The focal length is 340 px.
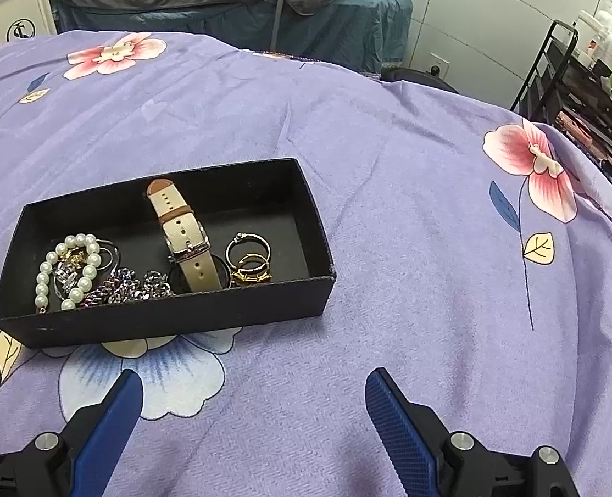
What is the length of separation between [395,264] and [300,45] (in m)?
0.80

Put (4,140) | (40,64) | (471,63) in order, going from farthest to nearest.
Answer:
(471,63)
(40,64)
(4,140)

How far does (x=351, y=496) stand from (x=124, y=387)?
0.390 feet

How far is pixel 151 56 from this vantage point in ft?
1.29

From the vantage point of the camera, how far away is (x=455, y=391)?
168 mm

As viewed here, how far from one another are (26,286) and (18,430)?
0.10 metres

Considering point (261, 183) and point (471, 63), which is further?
point (471, 63)

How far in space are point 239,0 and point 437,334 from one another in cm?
90.2

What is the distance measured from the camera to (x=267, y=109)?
1.072ft

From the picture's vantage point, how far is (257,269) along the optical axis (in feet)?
0.68

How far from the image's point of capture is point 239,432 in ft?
0.49

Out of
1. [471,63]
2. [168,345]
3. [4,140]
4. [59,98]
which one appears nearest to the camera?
[168,345]

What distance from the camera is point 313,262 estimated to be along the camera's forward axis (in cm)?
20.2

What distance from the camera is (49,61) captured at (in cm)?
38.0

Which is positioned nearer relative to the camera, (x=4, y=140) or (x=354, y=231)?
(x=354, y=231)

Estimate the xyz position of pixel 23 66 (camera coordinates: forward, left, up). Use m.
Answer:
(0.380, 0.479, 0.353)

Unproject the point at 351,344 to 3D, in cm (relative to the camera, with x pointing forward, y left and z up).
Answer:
(18.5, -2.7, -5.3)

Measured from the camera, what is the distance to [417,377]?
173 mm

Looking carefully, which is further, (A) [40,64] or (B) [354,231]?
(A) [40,64]

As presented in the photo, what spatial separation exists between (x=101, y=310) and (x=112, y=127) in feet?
0.77

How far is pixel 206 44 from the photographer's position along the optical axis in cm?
41.4

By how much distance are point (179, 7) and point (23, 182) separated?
917mm

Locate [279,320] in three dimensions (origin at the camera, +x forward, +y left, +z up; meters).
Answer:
(0.189, 0.015, -0.041)
